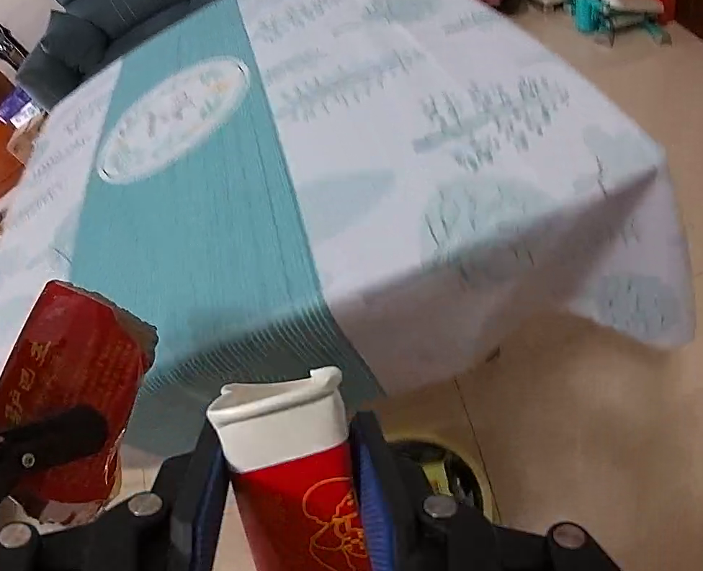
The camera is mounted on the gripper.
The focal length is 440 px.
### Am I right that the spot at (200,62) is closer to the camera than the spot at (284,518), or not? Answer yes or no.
no

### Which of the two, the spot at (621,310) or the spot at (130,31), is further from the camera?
the spot at (130,31)

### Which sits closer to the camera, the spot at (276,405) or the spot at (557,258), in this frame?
the spot at (276,405)

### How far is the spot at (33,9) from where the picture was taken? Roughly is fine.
65 inches

